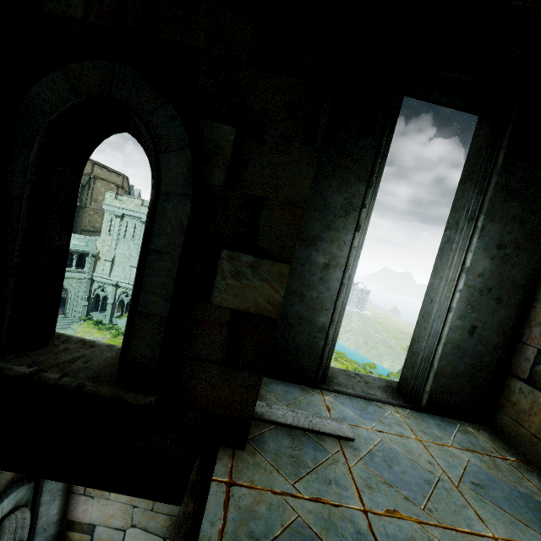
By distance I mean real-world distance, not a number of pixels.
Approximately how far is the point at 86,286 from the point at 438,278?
39872 mm

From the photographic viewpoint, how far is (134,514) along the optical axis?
12.6 feet

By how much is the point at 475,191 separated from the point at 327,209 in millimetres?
1801

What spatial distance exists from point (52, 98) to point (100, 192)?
45095 mm

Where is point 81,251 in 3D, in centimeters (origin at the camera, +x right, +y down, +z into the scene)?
(-2318, -233, 3319)

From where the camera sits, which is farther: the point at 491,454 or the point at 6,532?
the point at 6,532

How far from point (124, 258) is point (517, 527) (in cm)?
3872

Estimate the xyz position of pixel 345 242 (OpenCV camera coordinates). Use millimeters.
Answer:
(879, -333, 3178)

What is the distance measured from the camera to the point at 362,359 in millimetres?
70000

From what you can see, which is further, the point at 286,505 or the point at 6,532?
the point at 6,532

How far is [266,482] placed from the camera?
6.15 ft

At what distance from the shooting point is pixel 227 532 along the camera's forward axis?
1498 mm

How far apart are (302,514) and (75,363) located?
1.90 meters

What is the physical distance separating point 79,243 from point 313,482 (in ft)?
130

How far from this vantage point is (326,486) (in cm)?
196

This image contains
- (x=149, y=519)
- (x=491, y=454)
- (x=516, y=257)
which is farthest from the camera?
(x=149, y=519)

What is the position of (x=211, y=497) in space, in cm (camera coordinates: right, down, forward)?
(-36, 140, 167)

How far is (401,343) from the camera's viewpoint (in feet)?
249

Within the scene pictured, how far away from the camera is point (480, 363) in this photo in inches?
132

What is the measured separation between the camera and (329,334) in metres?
3.27

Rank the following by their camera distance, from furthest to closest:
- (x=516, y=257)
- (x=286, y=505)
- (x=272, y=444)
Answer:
(x=516, y=257)
(x=272, y=444)
(x=286, y=505)

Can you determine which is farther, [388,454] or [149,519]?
[149,519]

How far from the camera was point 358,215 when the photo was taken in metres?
3.14
